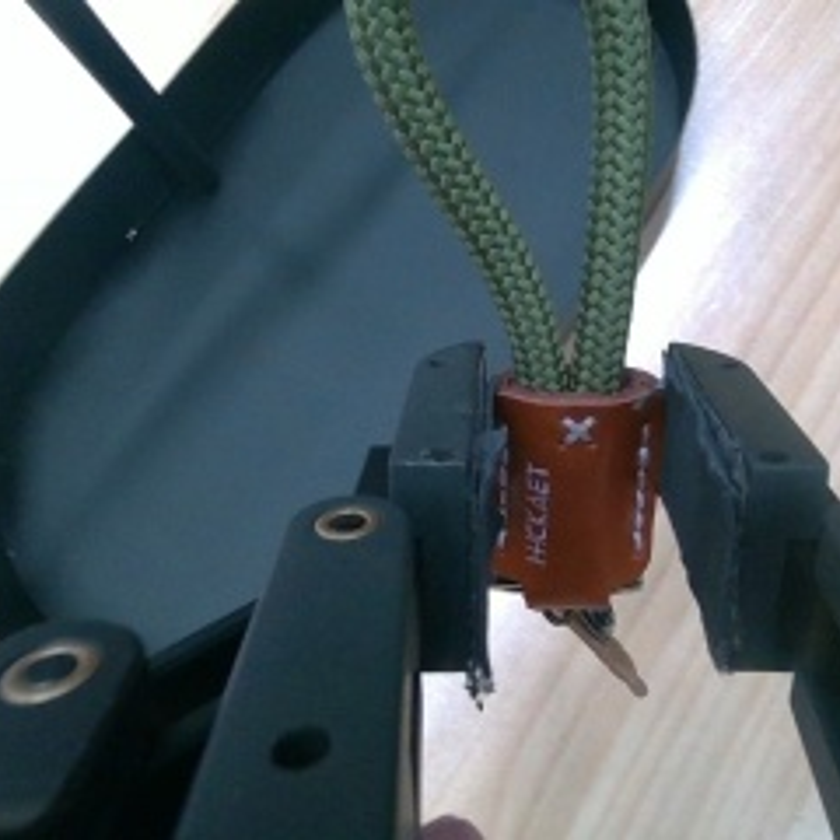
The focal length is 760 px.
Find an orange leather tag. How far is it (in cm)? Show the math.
Position in the image: (582, 456)
Endpoints: (576, 608), (581, 394)
Size in pixels = √((581 − 576)² + (608 − 394)²) = 214 px
True size ≈ 2.8 cm
Depth = focal length × true size ÷ size in pixels = 760 × 2.8 ÷ 214 = 9.9 cm
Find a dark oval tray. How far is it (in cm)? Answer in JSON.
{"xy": [201, 334], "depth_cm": 26.1}
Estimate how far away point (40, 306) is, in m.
0.25
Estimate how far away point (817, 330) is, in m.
0.25
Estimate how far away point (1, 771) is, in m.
0.05
